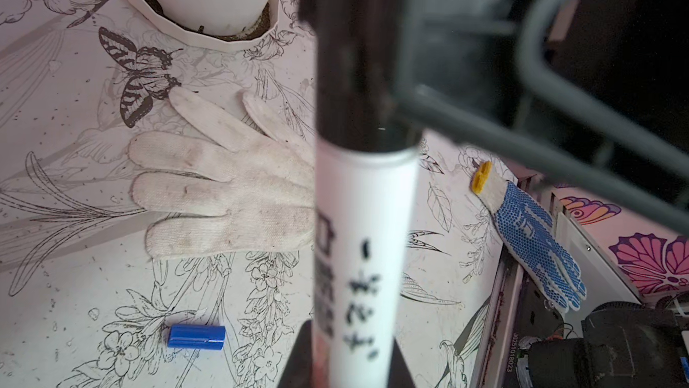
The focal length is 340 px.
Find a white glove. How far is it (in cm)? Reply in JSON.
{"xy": [249, 209], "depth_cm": 28.5}
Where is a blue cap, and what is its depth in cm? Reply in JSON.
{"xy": [188, 336], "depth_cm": 22.0}
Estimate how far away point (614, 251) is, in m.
0.568
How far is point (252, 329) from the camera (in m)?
0.251
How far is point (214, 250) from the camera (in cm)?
25.8
